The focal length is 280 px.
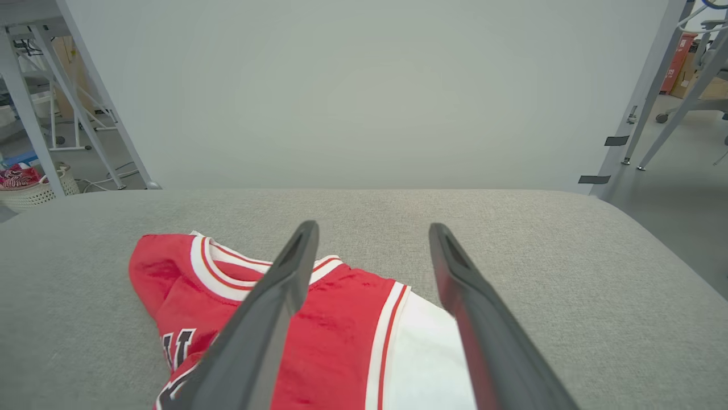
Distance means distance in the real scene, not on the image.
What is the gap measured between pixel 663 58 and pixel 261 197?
76.6 centimetres

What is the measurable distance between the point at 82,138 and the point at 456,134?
105.26 inches

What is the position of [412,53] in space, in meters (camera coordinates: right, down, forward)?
(0.095, -0.290, 0.533)

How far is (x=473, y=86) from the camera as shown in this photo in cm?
55.2

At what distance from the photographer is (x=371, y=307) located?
0.820 ft

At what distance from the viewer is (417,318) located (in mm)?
244

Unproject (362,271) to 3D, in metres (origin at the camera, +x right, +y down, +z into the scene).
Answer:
(-0.001, 0.071, 0.290)

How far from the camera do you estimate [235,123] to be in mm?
663

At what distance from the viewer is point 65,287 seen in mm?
302

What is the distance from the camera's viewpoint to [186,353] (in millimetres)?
197

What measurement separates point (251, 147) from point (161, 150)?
268 mm

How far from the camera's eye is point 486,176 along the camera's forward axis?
657 millimetres

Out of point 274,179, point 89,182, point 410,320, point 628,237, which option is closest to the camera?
point 410,320

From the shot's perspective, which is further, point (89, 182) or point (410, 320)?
point (89, 182)

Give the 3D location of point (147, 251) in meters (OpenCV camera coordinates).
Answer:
(-0.223, 0.049, 0.283)

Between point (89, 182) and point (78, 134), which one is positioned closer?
point (89, 182)

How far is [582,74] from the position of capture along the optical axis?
51.4cm

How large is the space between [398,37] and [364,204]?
0.334m

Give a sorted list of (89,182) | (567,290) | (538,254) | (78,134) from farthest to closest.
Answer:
(78,134)
(89,182)
(538,254)
(567,290)

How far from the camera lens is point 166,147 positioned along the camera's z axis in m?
0.730

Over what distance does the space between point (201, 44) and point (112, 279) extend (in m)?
0.500

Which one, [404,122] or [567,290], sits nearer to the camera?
[567,290]

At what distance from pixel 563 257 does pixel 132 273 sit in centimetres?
46.2
